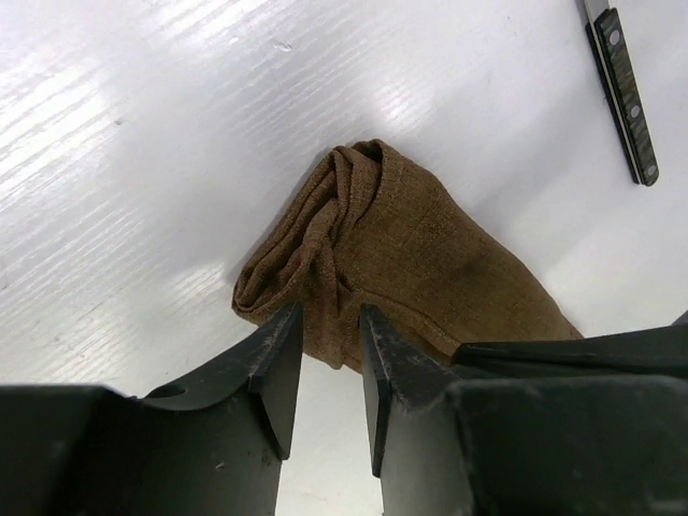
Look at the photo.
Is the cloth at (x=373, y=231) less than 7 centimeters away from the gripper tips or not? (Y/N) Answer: Y
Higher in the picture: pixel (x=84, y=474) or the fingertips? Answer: the fingertips
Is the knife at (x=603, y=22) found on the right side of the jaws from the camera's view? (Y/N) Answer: Y
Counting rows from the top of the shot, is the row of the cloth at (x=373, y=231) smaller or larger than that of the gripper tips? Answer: smaller
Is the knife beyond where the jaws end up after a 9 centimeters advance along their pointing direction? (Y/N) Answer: Y
